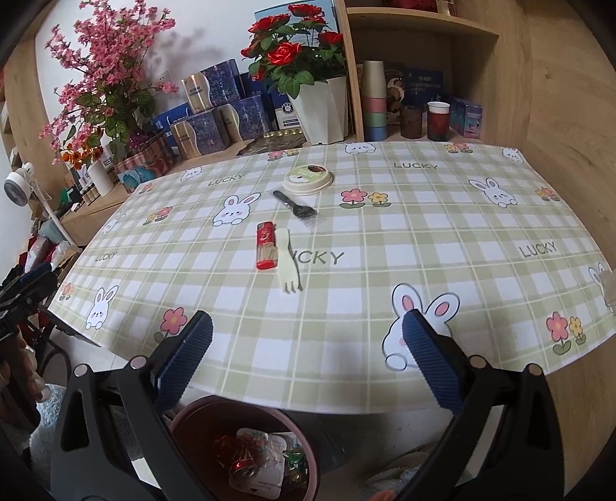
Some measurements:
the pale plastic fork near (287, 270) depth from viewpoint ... 28.0 centimeters.
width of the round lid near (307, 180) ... 8.6 centimeters.
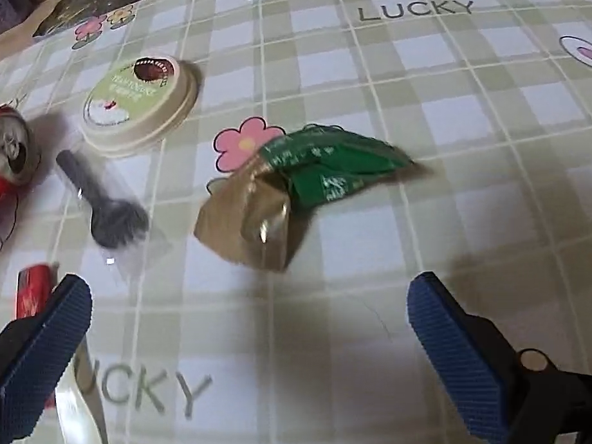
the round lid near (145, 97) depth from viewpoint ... 24.9 centimeters.
